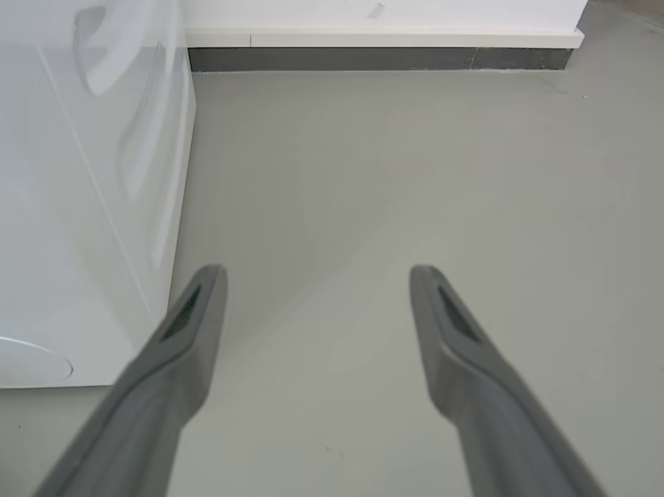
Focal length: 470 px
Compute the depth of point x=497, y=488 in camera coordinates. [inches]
about 2.8 inches
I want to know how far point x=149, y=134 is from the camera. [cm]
about 45.7 centimeters
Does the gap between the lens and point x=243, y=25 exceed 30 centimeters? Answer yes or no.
yes
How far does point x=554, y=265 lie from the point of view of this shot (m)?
about 0.605 meters
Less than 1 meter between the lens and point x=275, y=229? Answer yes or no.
yes
